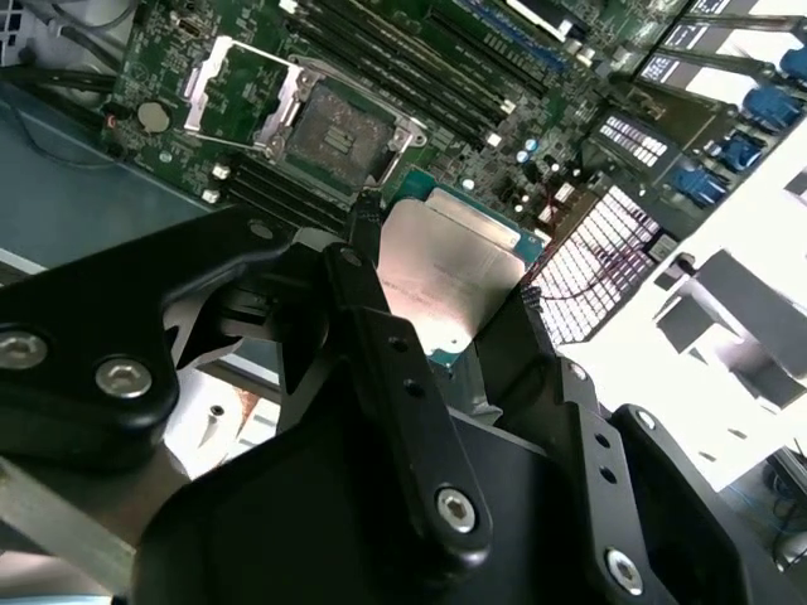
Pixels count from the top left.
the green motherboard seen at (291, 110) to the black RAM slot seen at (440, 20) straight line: 108 mm.
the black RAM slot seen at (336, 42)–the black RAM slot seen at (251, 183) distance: 111 mm.
